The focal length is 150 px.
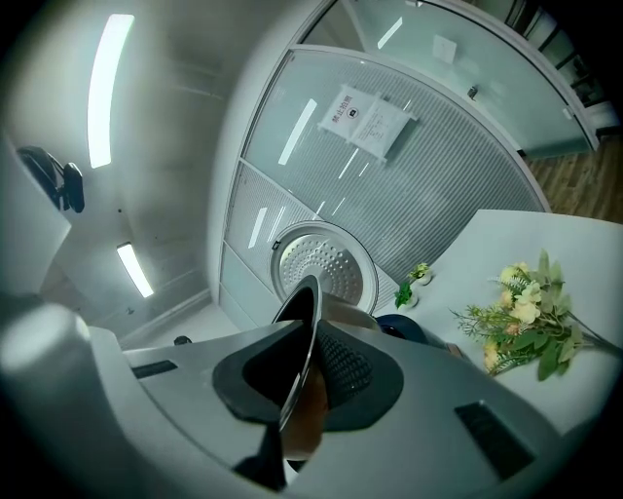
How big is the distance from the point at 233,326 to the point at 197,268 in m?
1.555

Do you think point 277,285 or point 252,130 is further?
point 252,130

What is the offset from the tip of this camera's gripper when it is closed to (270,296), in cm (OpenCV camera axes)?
(-48.8, 55.6, 164.1)

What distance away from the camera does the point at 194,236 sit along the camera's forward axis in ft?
6.991

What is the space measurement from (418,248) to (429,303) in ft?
1.623

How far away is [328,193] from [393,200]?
0.419 meters

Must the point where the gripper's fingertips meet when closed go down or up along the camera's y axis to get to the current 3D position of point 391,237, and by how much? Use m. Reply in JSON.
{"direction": "up", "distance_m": 0.119}

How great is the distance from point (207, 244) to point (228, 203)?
115.8cm

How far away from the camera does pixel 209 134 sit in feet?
4.307

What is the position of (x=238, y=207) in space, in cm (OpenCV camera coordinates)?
(-79.9, -45.5, 151.0)

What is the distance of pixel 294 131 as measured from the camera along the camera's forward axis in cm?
90.4

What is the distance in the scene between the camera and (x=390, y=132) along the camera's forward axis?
62.8cm

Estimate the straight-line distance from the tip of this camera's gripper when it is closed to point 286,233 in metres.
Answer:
0.240

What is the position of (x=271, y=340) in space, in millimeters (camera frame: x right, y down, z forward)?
(-22, 52, 73)

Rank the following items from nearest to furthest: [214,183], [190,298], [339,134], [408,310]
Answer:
[408,310] < [339,134] < [214,183] < [190,298]

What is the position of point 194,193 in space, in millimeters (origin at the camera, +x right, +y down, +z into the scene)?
(-1694, -799, 1753)

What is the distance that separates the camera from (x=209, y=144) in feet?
4.613

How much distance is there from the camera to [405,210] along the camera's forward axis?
0.756m

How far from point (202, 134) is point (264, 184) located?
120.7 centimetres

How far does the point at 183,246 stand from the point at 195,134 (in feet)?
5.763

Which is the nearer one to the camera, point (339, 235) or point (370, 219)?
point (339, 235)

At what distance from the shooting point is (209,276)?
106.50 inches

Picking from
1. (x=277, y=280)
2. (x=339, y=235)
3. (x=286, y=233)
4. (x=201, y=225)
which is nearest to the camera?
(x=339, y=235)

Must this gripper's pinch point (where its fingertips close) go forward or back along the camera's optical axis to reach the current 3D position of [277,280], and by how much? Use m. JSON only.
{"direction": "forward", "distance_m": 0.275}

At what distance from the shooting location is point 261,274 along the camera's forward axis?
66.27 inches

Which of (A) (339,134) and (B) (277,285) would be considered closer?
(B) (277,285)

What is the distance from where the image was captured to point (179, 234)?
1.910 meters
